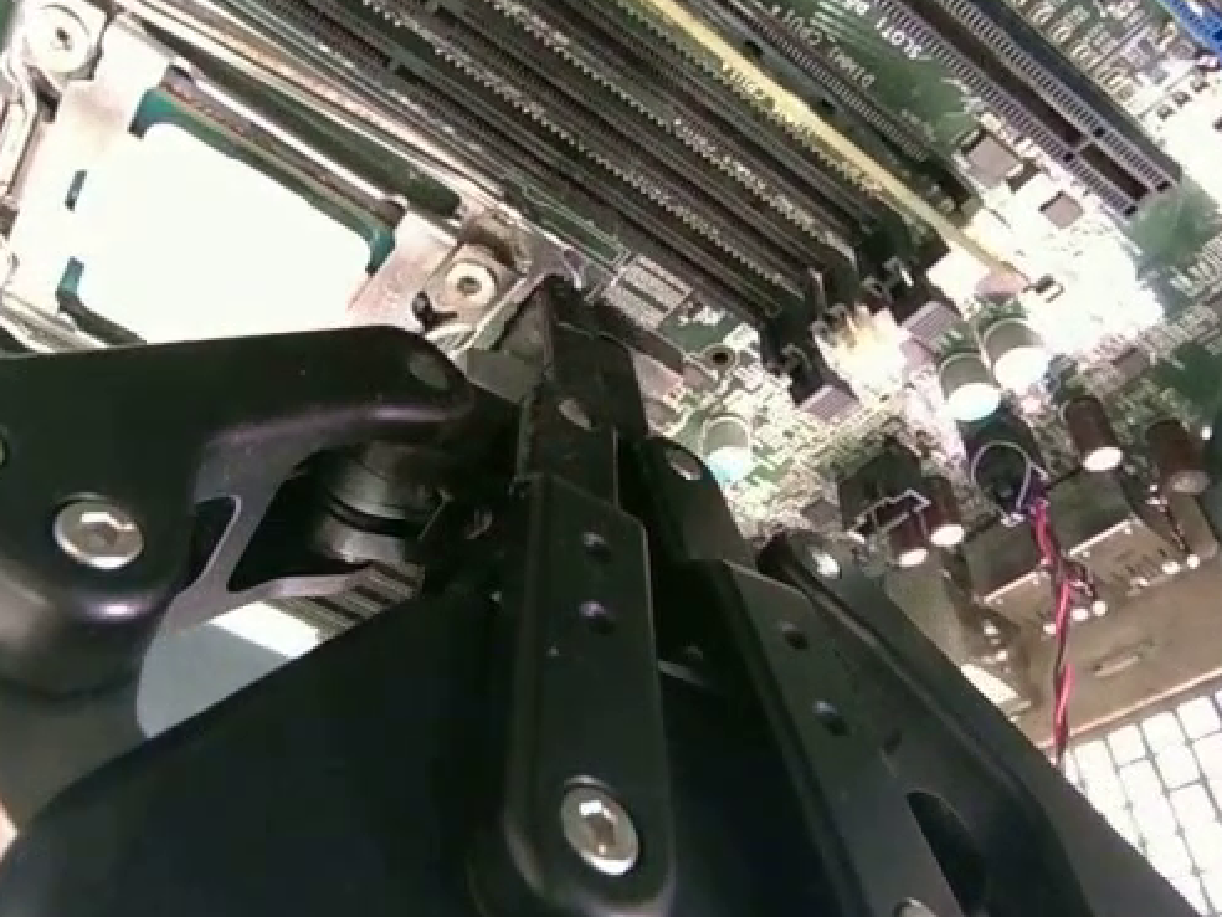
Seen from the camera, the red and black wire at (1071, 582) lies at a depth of 6.9 inches.
